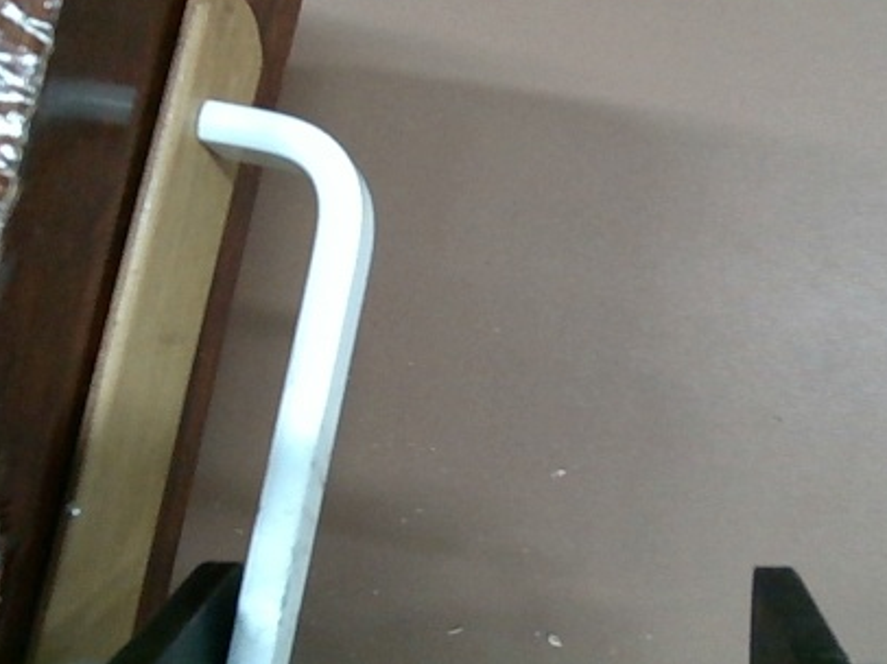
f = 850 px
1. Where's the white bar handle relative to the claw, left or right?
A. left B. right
A.
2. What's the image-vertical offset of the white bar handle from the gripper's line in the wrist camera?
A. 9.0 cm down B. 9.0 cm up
B.
